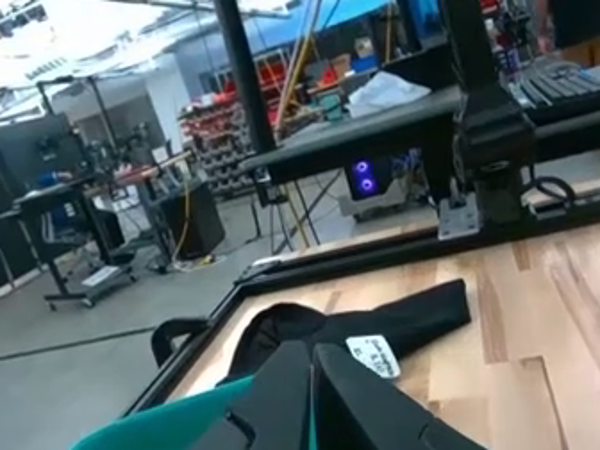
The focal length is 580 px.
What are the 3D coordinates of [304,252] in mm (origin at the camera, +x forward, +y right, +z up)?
(917, 5, -45)

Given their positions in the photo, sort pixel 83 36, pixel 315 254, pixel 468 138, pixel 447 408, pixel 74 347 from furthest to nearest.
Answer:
pixel 83 36, pixel 74 347, pixel 315 254, pixel 468 138, pixel 447 408

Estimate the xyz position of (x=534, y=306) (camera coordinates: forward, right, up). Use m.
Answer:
(0.572, 0.226, -0.080)

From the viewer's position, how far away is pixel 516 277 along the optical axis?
64.2cm

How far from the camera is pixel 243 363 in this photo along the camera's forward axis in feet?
1.920

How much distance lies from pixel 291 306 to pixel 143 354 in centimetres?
251.3

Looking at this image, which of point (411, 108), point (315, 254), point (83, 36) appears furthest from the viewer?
point (83, 36)

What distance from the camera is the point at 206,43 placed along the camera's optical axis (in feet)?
17.399

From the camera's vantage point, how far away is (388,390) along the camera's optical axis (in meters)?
0.082

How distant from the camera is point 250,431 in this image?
0.068 m

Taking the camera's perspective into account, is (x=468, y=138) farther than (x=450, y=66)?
No

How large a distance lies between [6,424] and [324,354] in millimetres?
3035

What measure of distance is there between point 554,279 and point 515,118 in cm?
19.2

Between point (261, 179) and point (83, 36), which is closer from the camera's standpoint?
point (261, 179)

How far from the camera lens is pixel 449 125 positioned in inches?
44.06

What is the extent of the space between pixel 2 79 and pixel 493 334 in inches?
221.29

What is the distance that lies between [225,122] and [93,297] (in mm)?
1756

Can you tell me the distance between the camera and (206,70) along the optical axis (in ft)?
17.471

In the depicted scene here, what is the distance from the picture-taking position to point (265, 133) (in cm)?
124.0

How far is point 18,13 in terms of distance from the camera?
502.4cm

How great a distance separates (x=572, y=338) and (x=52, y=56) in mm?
5595

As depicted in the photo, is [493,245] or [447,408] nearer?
[447,408]

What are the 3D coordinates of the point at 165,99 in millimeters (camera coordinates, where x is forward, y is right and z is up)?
(5460, -1281, 1181)
